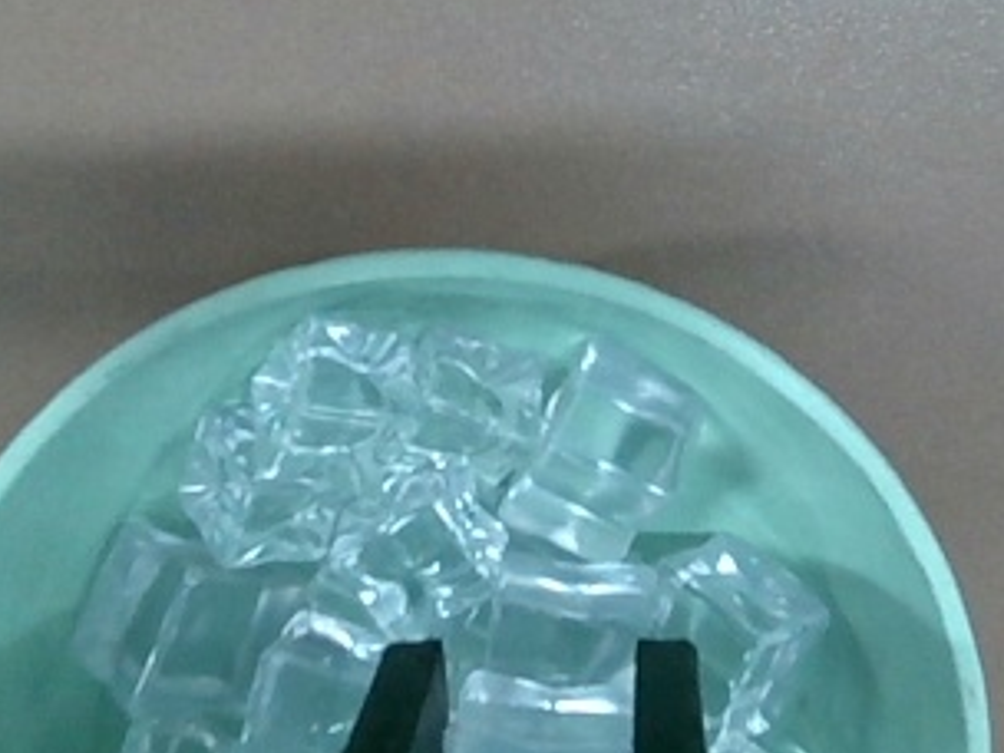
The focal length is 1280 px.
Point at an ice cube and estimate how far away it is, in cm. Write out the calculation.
Pixel: (566, 625)
Opposite edges: (492, 610), (656, 633)
Apparent span = sqrt((656 - 492)^2 + (633 - 610)^2) = 166 px
Real span: about 2.4 cm
Distance = focal length * real span / apparent span = 1280 * 2.4 / 166 = 18.5 cm
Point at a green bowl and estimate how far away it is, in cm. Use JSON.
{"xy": [8, 738], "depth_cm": 17.0}
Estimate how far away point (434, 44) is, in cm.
19.9
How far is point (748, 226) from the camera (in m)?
0.204
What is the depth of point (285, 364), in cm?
17.9
